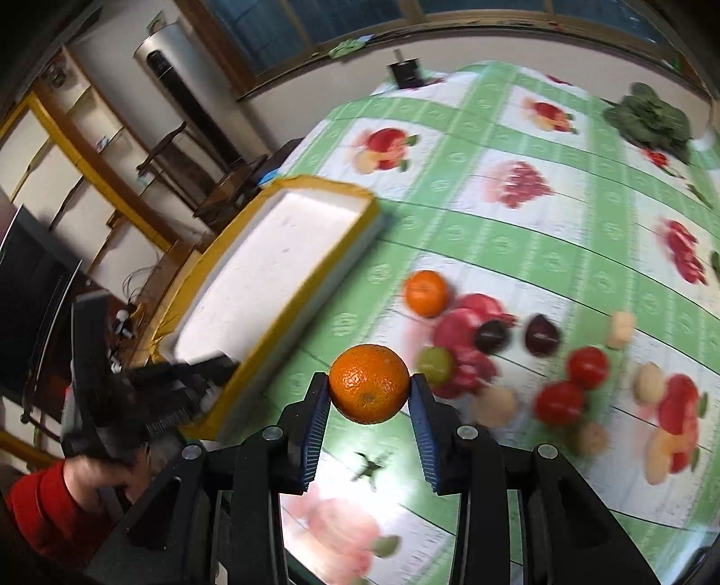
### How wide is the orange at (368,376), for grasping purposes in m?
around 0.034 meters

